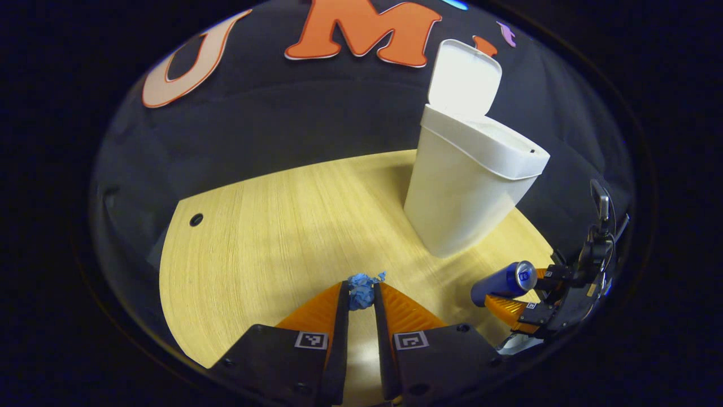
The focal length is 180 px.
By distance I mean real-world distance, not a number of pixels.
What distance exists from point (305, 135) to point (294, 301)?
389 millimetres

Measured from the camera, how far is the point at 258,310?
0.196m

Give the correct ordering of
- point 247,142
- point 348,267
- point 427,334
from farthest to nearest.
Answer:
point 247,142
point 348,267
point 427,334

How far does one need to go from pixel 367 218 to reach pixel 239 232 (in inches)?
10.07

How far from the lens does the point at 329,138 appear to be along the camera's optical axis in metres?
0.422

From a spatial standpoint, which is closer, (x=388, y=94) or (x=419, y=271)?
(x=419, y=271)

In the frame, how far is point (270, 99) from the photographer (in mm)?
273

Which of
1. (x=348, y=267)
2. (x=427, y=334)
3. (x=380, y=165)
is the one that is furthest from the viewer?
(x=380, y=165)

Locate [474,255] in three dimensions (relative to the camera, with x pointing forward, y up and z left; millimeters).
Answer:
(284, -107, -216)

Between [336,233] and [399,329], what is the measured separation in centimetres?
24.6

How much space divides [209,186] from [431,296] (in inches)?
22.64

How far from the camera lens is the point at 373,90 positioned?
34.6 centimetres

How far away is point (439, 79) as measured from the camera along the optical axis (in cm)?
17.4

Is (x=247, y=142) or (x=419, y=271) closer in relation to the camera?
(x=419, y=271)

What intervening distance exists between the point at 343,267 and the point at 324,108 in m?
0.370

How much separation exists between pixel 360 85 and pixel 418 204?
0.323 metres

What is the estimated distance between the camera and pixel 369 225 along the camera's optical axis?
12.92 inches

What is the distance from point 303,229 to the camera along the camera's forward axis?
12.24 inches

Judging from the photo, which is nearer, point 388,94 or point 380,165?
point 388,94

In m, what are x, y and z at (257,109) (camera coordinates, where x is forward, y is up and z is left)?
(0.279, 0.226, 0.213)

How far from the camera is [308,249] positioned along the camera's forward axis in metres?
0.283

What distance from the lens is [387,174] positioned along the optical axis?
44.8 cm

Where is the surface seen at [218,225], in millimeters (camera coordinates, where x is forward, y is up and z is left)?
(298, -46, 304)
